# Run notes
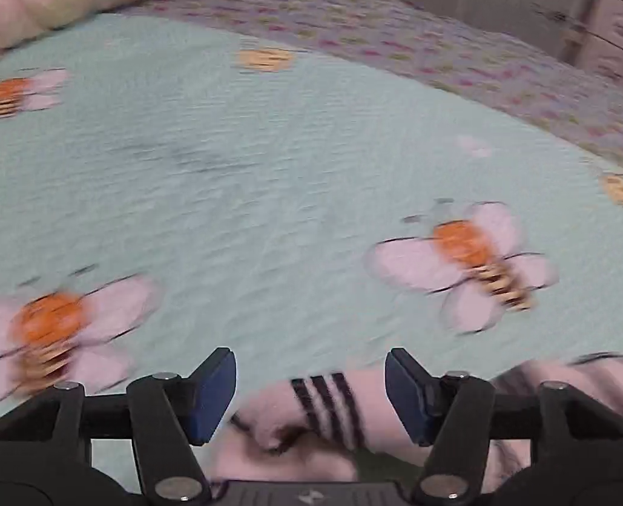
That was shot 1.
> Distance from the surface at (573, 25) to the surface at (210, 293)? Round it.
2.19 m
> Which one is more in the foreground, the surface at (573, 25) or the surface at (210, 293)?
The surface at (210, 293)
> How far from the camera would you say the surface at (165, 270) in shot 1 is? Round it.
0.29 m
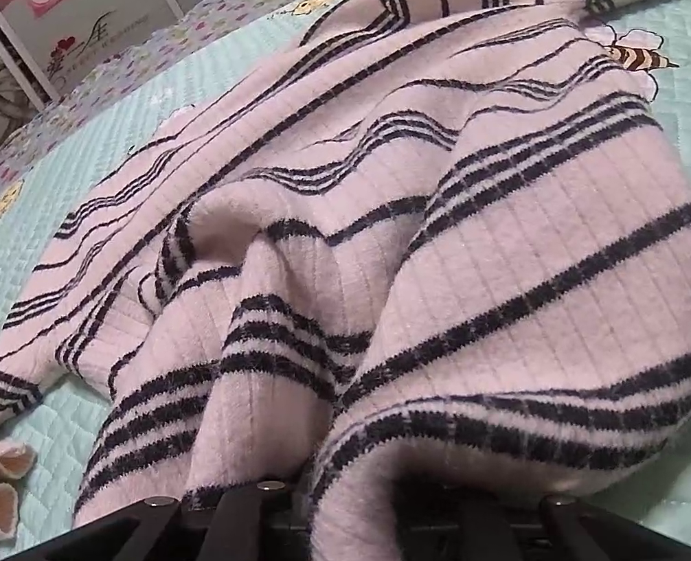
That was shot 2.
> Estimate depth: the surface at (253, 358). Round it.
0.12 m
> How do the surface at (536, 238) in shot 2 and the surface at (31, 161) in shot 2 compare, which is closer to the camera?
The surface at (536, 238) in shot 2
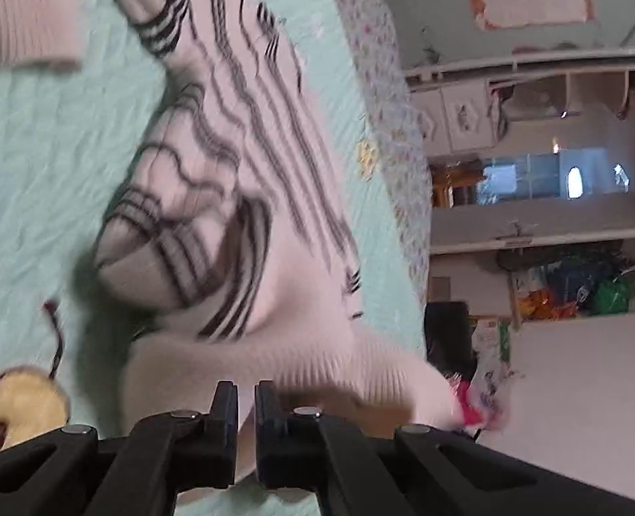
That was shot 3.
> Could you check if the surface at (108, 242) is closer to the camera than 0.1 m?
No
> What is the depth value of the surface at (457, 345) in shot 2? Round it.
0.12 m
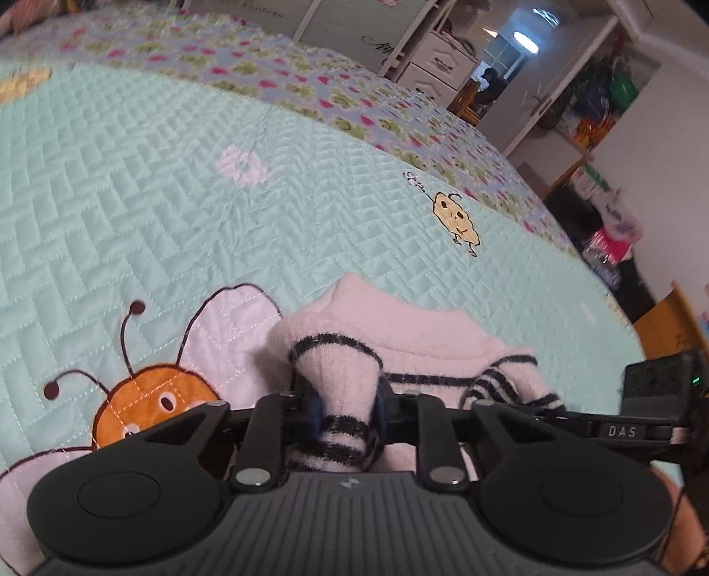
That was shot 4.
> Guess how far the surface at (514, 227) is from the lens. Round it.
0.50 m
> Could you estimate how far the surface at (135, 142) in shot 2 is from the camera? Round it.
0.52 m
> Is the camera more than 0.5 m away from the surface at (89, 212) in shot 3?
No
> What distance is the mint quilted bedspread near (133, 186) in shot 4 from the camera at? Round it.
0.18 m
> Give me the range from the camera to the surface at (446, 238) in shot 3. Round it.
2.88 m
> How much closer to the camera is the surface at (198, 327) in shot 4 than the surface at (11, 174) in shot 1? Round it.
0.19 m
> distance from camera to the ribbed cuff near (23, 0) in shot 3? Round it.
0.17 m
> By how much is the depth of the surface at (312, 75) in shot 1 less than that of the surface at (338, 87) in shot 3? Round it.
0.15 m
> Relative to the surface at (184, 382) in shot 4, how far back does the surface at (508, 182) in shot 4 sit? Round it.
0.61 m
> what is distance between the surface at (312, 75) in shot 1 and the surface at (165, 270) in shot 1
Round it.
0.41 m
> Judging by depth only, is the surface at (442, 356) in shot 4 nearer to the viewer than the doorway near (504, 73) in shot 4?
Yes
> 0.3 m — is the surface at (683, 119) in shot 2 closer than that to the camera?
Yes
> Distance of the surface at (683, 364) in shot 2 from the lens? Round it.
0.10 m
